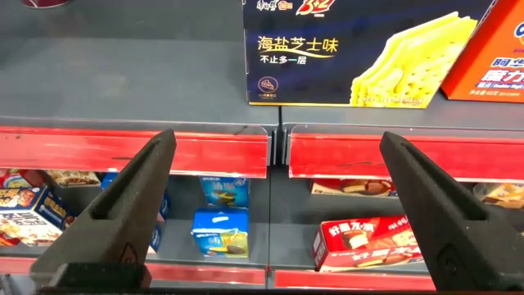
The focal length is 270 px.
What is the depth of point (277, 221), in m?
0.618
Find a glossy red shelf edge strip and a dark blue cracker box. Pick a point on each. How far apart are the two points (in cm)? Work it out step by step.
Glossy red shelf edge strip: at (290, 279), depth ≈ 55.3 cm
Dark blue cracker box: at (221, 224), depth ≈ 48.4 cm
Offset in the image plane ≈ 18.7 cm
Depth offset = 55.3 - 48.4 = 6.9 cm
Distance = √(offset in the image plane² + depth offset²) = √(18.7² + 6.9²) = 19.9 cm
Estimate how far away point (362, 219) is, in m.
0.502
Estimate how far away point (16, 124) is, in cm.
23.8
